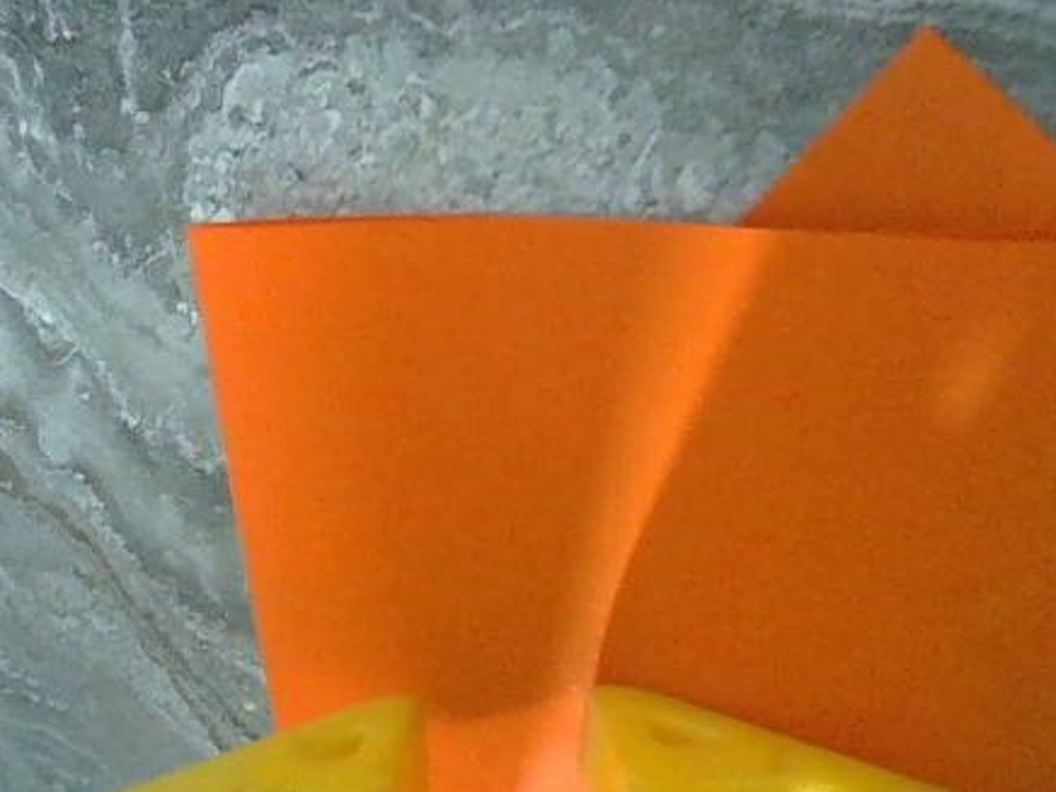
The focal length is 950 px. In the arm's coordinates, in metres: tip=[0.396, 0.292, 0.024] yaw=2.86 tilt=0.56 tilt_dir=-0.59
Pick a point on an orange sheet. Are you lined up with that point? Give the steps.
Orange sheet: at (916, 504)
Spot straight below the gripper: (527, 721)
Error right in the image ≈ 0.034 m
Error up in the image ≈ 0.031 m
Image right, in the arm's axes = (cos(yaw), sin(yaw)) = (cos(2.86), sin(2.86)) = (-0.961, 0.278)
Image up, in the arm's axes = (-sin(yaw), cos(yaw)) = (-0.278, -0.961)
Move = error right × image right + error up × image up = 0.034 × (-0.961, 0.278) + 0.031 × (-0.278, -0.961) = (-0.041, -0.020) m
Goal = tip + move = (0.396, 0.292) + (-0.041, -0.020) = (0.355, 0.272) m
Length of the move = √((-0.041)² + (-0.020)²) = 0.046 m
Lined up (within 0.02 m)? 0.046 ≥ 0.02, so no
